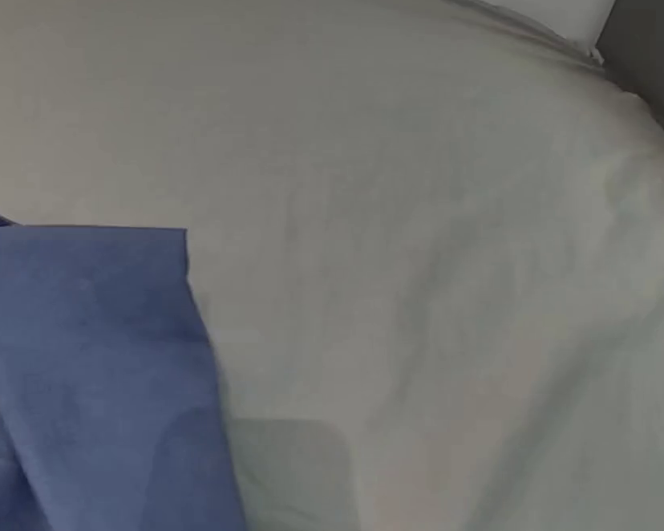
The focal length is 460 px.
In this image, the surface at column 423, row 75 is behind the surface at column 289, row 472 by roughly 25.0 cm.
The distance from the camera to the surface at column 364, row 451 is 12.7 cm.
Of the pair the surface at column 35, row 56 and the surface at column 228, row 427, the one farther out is the surface at column 35, row 56.
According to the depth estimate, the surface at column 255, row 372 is 13.7 cm from the camera.
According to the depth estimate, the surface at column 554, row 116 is 40.5 cm from the camera.
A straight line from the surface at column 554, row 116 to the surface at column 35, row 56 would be 44.3 cm long.
